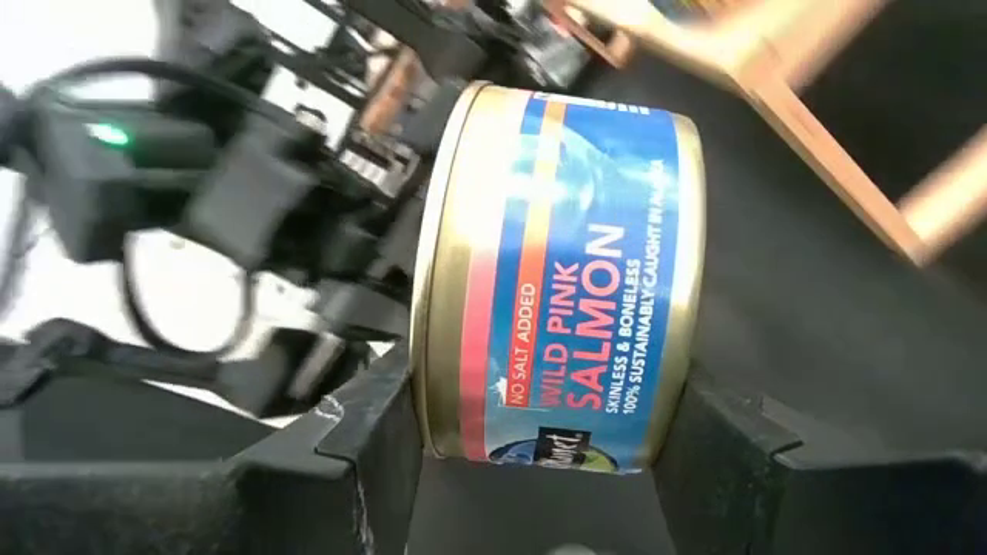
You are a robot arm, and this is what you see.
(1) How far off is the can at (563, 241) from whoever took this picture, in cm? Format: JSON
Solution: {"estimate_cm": 7.6}
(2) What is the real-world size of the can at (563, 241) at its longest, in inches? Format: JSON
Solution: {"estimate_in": 2.6}
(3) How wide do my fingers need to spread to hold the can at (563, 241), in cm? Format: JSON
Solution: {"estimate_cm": 4.4}
